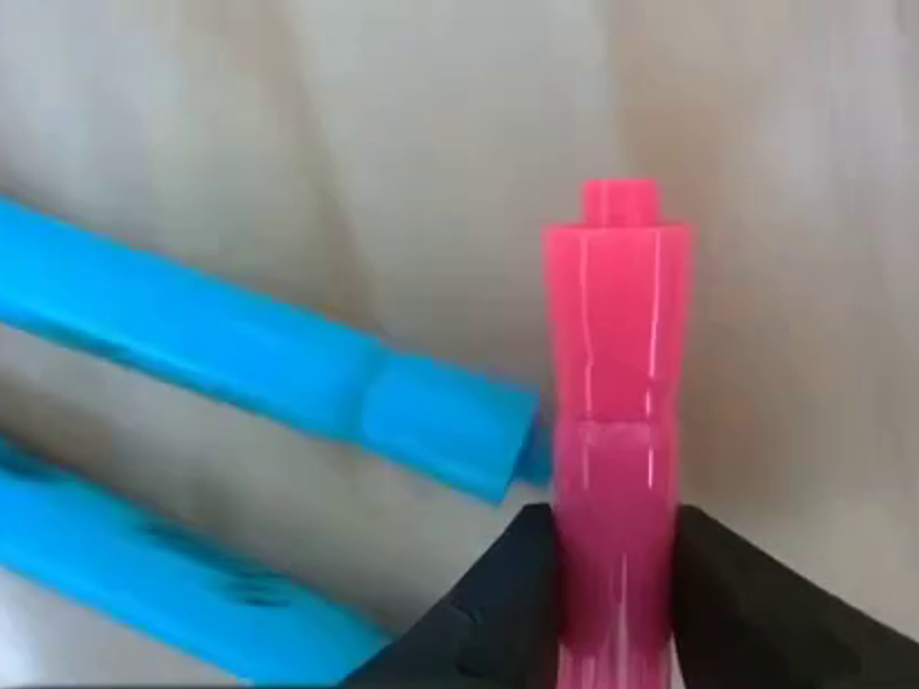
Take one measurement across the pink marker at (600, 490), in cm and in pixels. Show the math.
True size: about 1.6 cm
Edges: (554, 490), (676, 490)
Size in the image = 676 - 554 = 122 px
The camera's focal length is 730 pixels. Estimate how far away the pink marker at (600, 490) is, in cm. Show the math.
Depth = focal length * true size / size in the image = 730 * 1.6 / 122 = 9.6 cm
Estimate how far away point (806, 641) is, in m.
0.065
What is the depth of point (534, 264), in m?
0.111
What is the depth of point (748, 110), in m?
0.103
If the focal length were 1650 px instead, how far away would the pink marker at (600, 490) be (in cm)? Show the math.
Depth = focal length * true size / size in the image = 1650 * 1.6 / 122 = 21.6 cm
